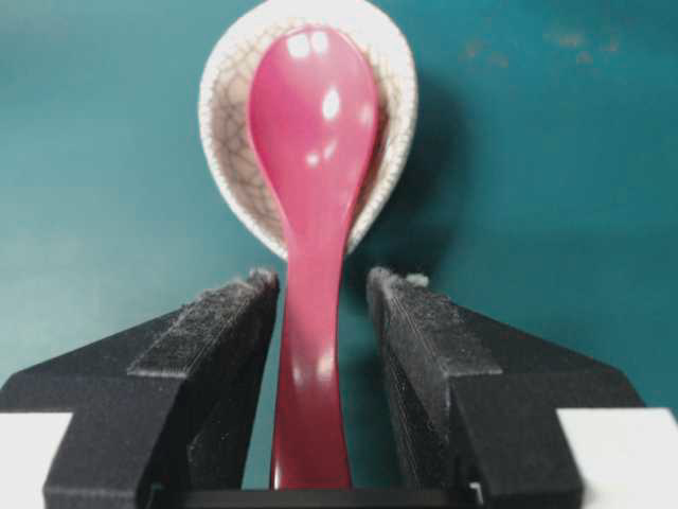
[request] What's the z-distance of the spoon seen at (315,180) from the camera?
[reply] 194 mm.
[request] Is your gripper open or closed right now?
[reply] My gripper is open, with a gap between its fingers.
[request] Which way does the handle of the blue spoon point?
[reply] Towards me, but the spoon is pink.
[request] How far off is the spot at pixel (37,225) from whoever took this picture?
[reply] 227 mm.
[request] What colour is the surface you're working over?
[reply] Teal.
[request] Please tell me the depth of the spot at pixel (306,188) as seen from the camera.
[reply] 192 mm.
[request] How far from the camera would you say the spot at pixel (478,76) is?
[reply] 224 mm.
